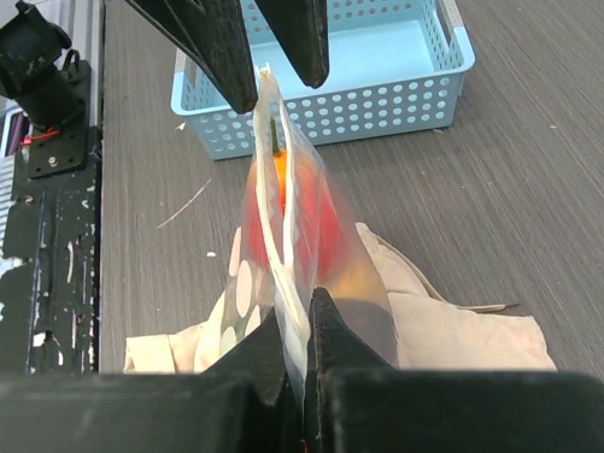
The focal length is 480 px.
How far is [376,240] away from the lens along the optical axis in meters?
0.416

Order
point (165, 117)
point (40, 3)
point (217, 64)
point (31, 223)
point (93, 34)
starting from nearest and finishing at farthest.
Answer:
point (217, 64) < point (31, 223) < point (165, 117) < point (93, 34) < point (40, 3)

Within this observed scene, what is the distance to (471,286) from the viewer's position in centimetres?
41.1

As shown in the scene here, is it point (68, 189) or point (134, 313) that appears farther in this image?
point (68, 189)

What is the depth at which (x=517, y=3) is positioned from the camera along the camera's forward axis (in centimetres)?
60.3

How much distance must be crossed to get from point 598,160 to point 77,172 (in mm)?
563

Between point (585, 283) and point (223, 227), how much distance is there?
33.8 cm

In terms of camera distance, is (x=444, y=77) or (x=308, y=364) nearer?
(x=308, y=364)

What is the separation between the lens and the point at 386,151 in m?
0.507

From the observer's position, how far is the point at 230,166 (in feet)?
1.733

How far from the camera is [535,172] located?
464 millimetres

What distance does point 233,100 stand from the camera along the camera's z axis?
184mm

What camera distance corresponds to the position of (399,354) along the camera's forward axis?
0.346m

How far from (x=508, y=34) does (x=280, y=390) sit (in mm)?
622

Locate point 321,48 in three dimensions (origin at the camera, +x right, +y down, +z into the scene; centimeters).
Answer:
(0.8, -7.1, 19.1)

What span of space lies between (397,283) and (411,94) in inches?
7.79

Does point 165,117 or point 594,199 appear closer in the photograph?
point 594,199

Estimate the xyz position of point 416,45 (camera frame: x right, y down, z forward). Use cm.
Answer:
(14.2, -22.4, 58.5)

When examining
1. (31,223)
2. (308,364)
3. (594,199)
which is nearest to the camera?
(308,364)

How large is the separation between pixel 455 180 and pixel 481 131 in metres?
0.071

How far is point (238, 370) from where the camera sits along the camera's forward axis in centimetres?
8.2

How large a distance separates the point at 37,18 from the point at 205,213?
0.896ft

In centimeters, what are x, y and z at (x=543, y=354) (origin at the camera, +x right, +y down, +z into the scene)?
(18.6, 9.9, 35.6)
